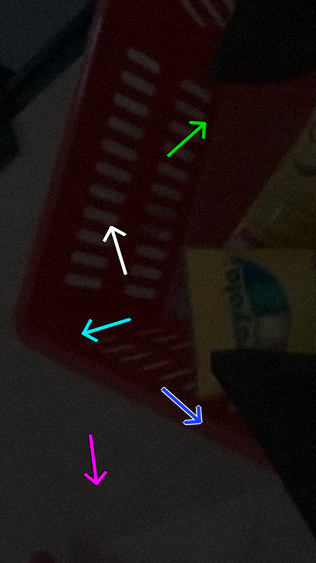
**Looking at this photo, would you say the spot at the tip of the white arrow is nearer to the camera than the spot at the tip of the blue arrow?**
No.

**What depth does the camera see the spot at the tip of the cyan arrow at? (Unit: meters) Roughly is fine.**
Roughly 0.17 m.

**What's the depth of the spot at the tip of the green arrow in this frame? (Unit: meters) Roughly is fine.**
Roughly 0.20 m.

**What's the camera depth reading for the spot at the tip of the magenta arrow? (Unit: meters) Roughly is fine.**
Roughly 0.22 m.

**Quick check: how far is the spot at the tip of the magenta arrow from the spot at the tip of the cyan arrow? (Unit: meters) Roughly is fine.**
Roughly 0.07 m.

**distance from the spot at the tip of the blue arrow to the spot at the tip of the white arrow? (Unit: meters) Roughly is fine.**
Roughly 0.07 m.

